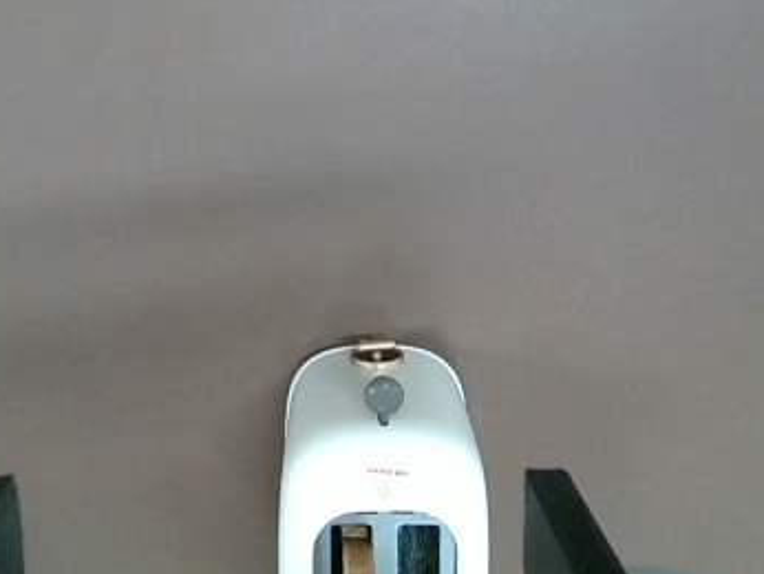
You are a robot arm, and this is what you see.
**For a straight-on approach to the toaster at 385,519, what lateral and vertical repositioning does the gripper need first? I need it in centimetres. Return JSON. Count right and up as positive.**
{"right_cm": 5.0, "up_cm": -21.0}

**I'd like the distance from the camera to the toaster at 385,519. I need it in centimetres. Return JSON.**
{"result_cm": 55.7}

